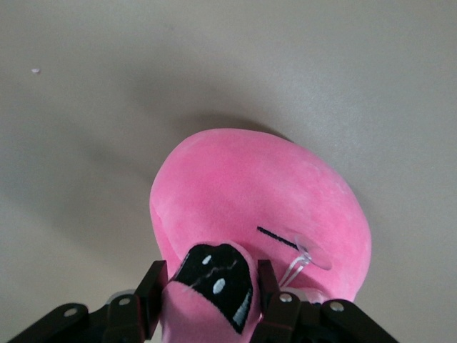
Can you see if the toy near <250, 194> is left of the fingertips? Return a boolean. False
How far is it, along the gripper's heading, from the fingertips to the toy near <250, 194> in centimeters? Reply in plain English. Approx. 2.6 centimetres.
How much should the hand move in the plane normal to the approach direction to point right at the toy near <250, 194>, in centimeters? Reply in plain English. Go 2.5 centimetres to the right and 4.3 centimetres up.
